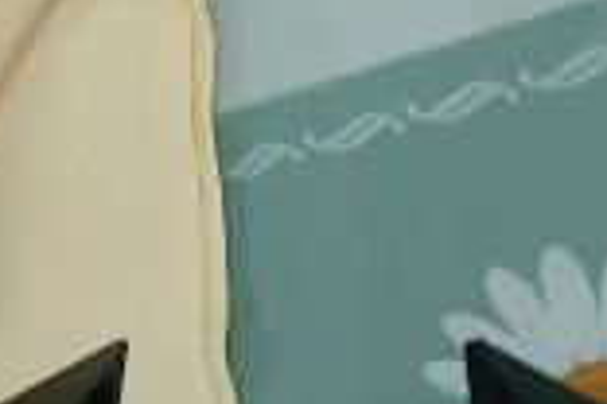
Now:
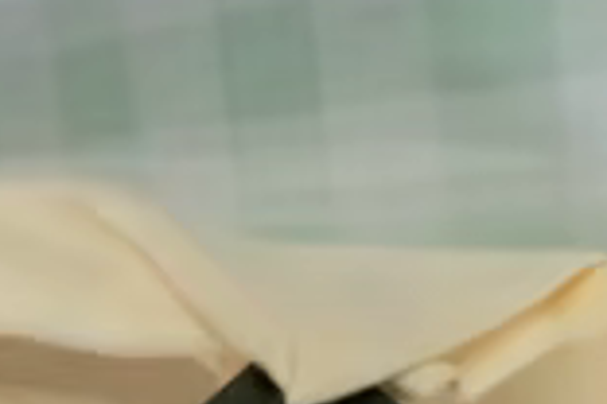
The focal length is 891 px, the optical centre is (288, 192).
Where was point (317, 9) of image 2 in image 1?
out of view
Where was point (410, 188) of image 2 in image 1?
out of view
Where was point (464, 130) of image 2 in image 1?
out of view
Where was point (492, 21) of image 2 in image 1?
out of view
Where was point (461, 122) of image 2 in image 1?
out of view
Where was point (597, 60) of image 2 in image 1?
out of view
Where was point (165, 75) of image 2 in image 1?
out of view
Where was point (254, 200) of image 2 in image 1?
out of view
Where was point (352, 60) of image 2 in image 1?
out of view
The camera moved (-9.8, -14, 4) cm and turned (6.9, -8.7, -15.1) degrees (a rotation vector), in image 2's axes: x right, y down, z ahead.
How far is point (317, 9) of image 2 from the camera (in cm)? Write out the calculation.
In image 1: out of view, so can't triangulate
Depth by eye: about 30.5 cm
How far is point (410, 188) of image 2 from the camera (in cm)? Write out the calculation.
In image 1: out of view, so can't triangulate
Depth by eye: about 29.2 cm
